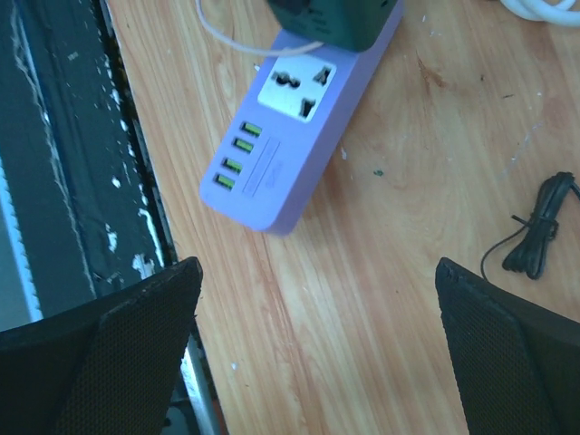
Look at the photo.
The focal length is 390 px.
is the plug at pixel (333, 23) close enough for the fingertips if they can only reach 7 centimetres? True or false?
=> False.
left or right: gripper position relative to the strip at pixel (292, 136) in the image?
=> Right.
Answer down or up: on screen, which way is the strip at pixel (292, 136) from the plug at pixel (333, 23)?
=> Down.
